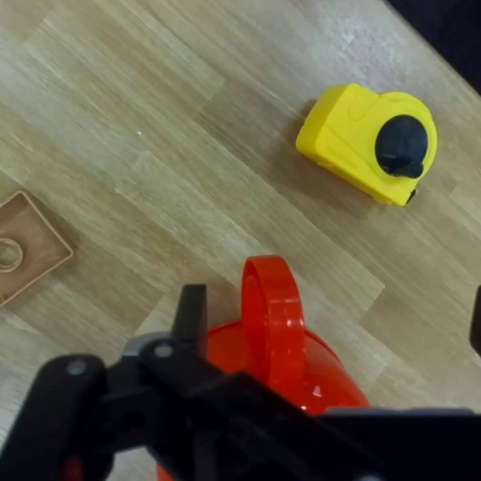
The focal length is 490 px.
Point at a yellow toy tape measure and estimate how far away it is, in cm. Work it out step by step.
Pixel: (351, 143)
Opposite edges: (345, 179), (400, 92)
Size in the image = sqrt((400 - 345)^2 + (179 - 92)^2) = 103 px
Real size: about 5.2 cm
Depth = focal length * real size / size in the image = 490 * 5.2 / 103 = 24.7 cm
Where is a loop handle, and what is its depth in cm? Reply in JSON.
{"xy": [286, 327], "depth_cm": 18.9}
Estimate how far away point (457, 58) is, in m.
1.110
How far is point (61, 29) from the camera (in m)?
0.245
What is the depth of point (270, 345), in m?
0.190
